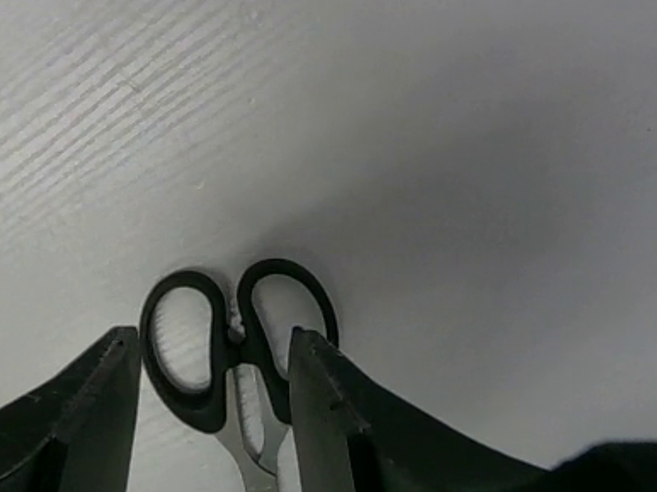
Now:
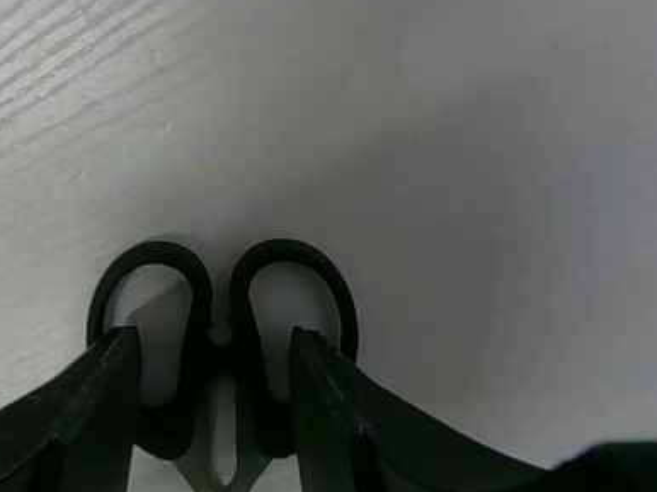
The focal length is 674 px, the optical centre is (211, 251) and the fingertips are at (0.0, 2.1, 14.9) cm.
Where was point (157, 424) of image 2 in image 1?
[200, 404]
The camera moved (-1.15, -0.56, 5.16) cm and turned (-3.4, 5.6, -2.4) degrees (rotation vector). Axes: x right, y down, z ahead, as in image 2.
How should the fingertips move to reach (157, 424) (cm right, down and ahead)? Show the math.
In image 1: (200, 404)
Lens distortion: small
Corrected for the turn = (200, 404) rotated by (3.4, -5.6, 2.4) degrees = (129, 361)
Disparity in y = 361 - 424 = -63 px
Pixels from centre = 361 - 251 = 110 px
Depth = (focal length * move down - pixels from centre * move ahead) / disparity = (674 * (-0.56) - 110 * 5.16) / (-63) = (-377.44 - 567.6) / (-63) = -945.04 / (-63) = 15.0 cm
Right of the camera = (x - centre x) * depth / focal length = (157 - 211) * 15.0 / 674 = -1.2 cm
Down from the camera = (y - centre y) * depth / focal length = (424 - 251) * 15.0 / 674 = 3.9 cm
Offset = (right, down, depth) - fingertips = (-1.2, 3.9, 15.0) - (0.0, 2.1, 14.9) = (-1.2, 1.8, 0.1) cm
Would the fingertips close on that exact spot? maybe
